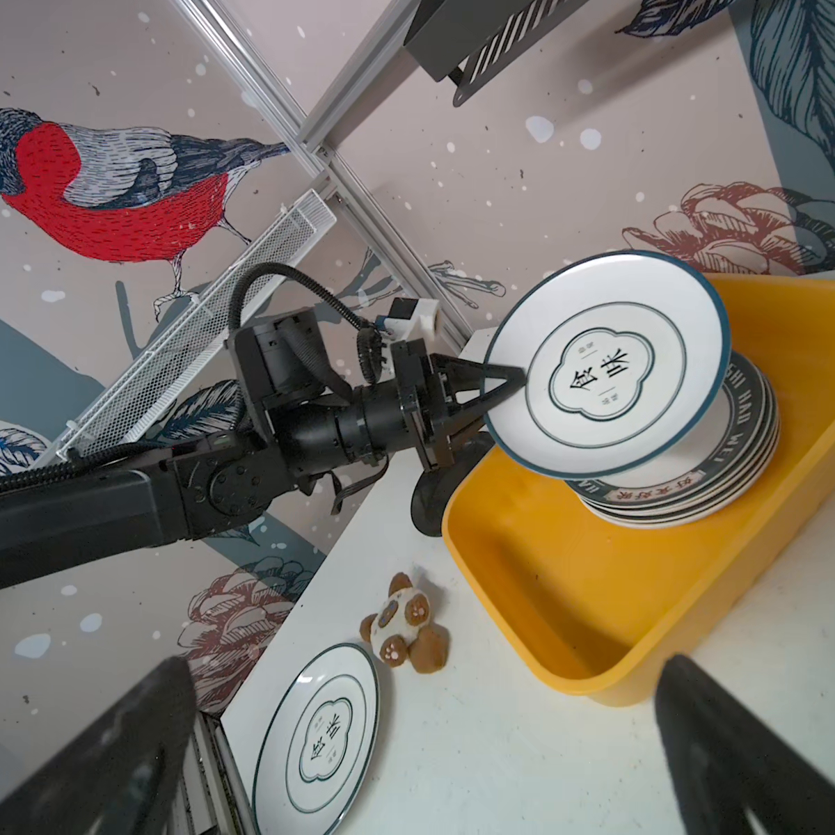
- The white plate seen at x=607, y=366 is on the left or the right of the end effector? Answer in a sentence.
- The side of the gripper that the white plate seen at x=607, y=366 is on is the right.
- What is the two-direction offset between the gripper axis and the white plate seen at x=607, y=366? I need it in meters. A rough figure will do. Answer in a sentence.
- The sideways and vertical offset from the gripper's axis to the white plate seen at x=607, y=366 is 0.14 m right and 0.05 m down.
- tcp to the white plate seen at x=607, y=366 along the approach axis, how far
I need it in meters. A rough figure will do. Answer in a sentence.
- Projected onto the approach axis, the distance from the fingertips to the white plate seen at x=607, y=366 comes to 0.28 m.
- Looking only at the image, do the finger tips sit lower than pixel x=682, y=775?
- No.
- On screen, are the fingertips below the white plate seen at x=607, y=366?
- Yes.
